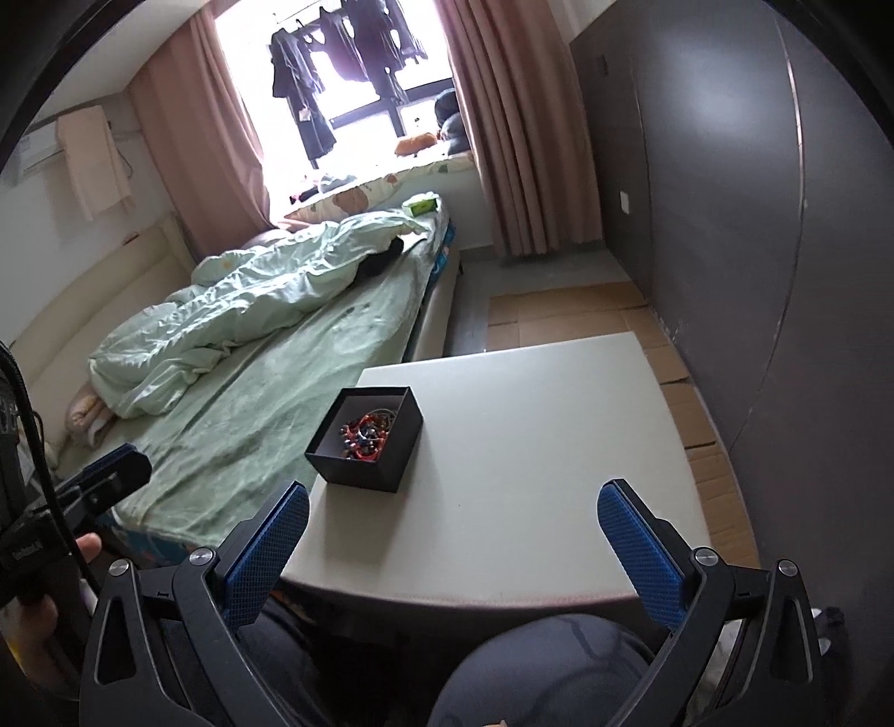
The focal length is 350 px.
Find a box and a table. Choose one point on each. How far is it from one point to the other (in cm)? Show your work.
Box: at (386, 464), depth ≈ 34.7 cm
Table: at (529, 447), depth ≈ 36.4 cm
Gap in the image plane ≈ 15.3 cm
Depth gap = 36.4 - 34.7 = 1.7 cm
Straight-line distance = sqrt(gap in the image plane^2 + depth gap^2) = sqrt(15.3^2 + 1.7^2) = 15.4 cm
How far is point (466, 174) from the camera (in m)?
1.532
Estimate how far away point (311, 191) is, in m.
1.986
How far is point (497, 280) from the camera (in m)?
1.650
